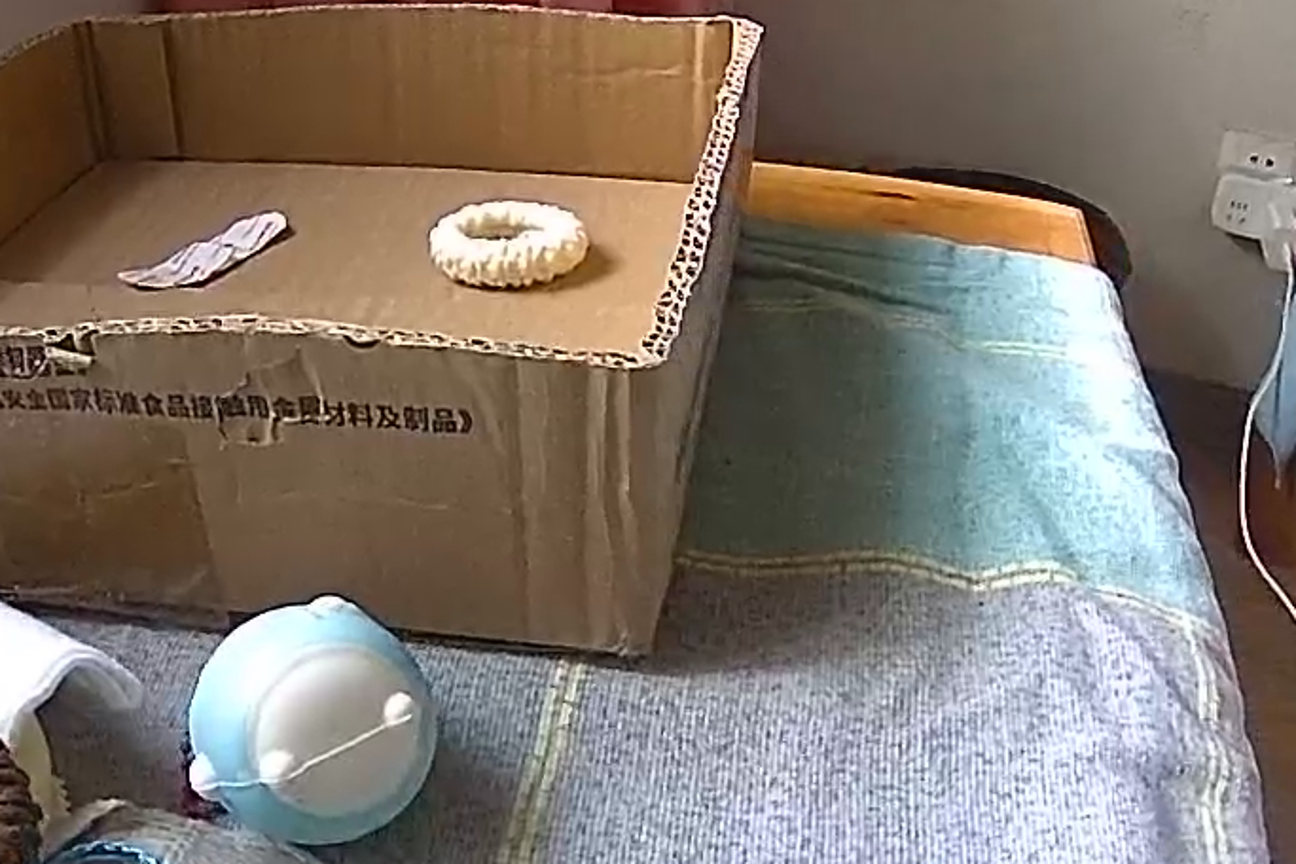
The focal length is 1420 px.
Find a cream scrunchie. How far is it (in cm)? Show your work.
Position in the image: (504, 241)
Opposite edges: (429, 245), (590, 245)
Size in pixels = 590 − 429 = 161 px
Actual size ≈ 4.8 cm
Distance from the camera = focal length × actual size / size in pixels = 1420 × 4.8 / 161 = 42.3 cm
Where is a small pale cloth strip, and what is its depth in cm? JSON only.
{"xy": [207, 251], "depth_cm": 43.2}
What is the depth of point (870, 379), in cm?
39.6
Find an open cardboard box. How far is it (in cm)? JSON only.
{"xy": [226, 453], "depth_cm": 28.7}
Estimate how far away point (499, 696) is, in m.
0.30
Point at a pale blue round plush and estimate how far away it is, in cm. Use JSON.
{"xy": [311, 724], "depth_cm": 24.9}
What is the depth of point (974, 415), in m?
0.38
